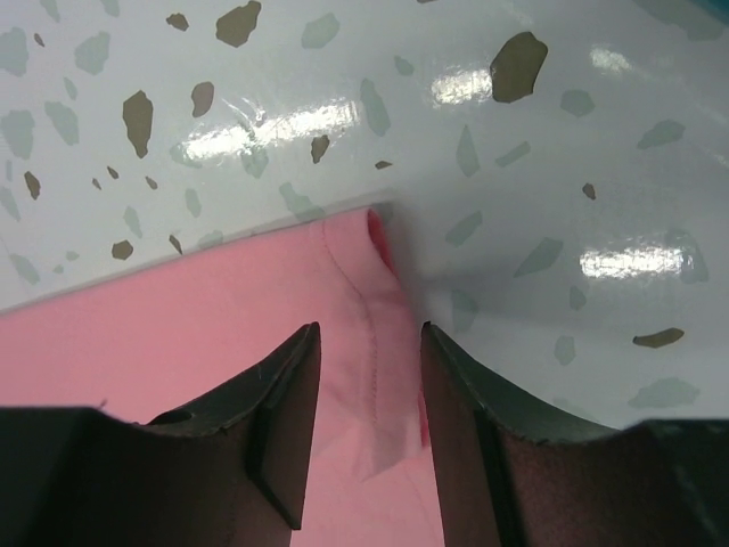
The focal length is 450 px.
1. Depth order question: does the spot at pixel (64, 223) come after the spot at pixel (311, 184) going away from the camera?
yes
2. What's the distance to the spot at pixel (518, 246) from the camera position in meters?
0.146 m
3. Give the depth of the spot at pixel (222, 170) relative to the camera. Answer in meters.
0.170 m
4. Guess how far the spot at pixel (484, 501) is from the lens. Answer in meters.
0.067 m
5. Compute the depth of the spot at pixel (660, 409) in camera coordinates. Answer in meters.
0.152 m
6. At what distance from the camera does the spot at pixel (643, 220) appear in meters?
0.132 m
